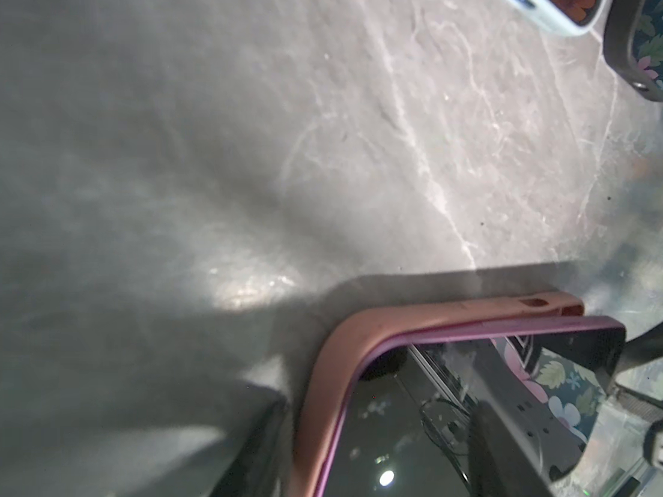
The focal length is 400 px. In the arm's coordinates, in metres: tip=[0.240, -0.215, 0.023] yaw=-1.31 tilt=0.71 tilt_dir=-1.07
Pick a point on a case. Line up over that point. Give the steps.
Case: pixel (322, 380)
Going straight down, the gripper lands at: (373, 424)
Gap right in the picture ≈ -0.007 m
Gap up in the picture ≈ 0.011 m
Picture right, in the arm's axes = (cos(yaw), sin(yaw)) = (cos(-1.31), sin(-1.31)) = (0.258, -0.966)
Picture up, in the arm's axes = (-sin(yaw), cos(yaw)) = (0.966, 0.258)
Move = gap right × picture right + gap up × picture up = -0.007 × (0.258, -0.966) + 0.011 × (0.966, 0.258) = (0.009, 0.010) m
New position = tip + move = (0.240, -0.215) + (0.009, 0.010) = (0.249, -0.205) m
Distance to move = √(0.009² + 0.010²) = 0.013 m
Lined up to begin with (within 0.02 m)? 0.013 < 0.02, so yes
